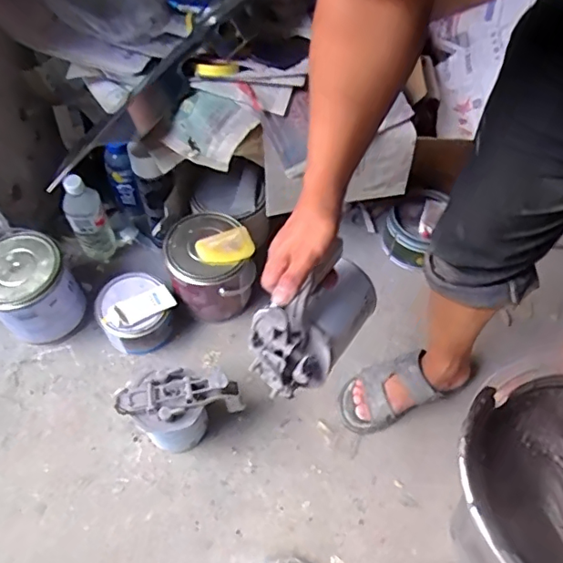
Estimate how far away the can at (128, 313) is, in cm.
105.1
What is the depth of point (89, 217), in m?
1.063
